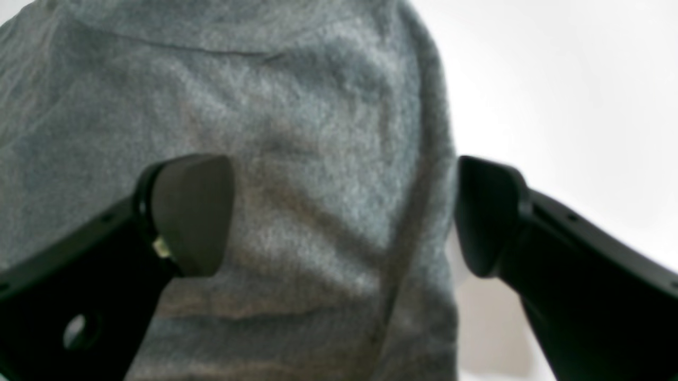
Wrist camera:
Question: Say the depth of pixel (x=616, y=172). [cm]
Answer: 11.1 cm

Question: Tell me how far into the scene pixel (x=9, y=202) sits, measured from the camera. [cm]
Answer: 10.9 cm

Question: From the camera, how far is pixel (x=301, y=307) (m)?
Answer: 0.095 m

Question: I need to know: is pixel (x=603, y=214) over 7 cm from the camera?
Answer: yes

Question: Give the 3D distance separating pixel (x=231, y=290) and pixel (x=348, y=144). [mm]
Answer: 61 mm

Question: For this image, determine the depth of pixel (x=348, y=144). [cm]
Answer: 9.6 cm

